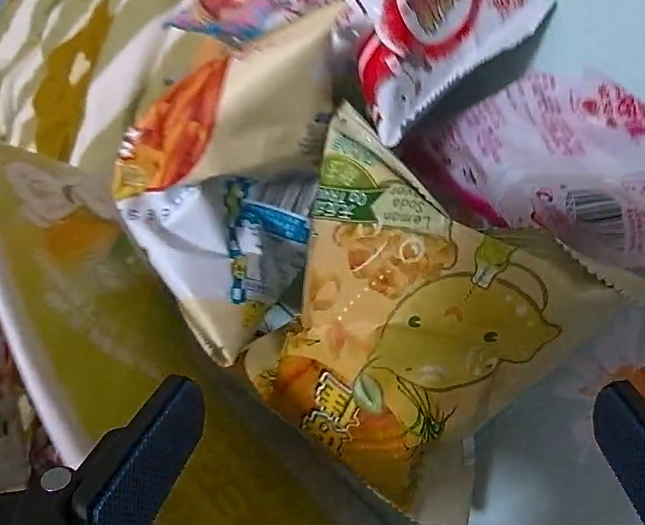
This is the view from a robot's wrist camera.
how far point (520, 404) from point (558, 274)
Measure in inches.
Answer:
3.3
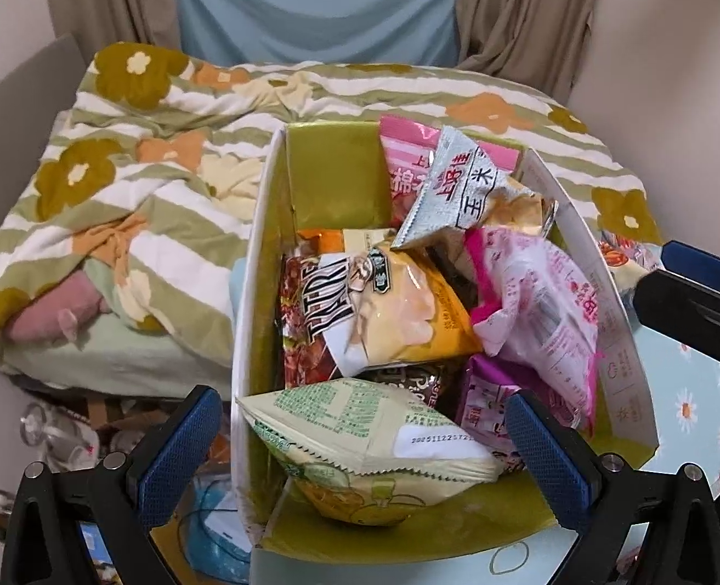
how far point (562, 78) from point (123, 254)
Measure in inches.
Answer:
67.9
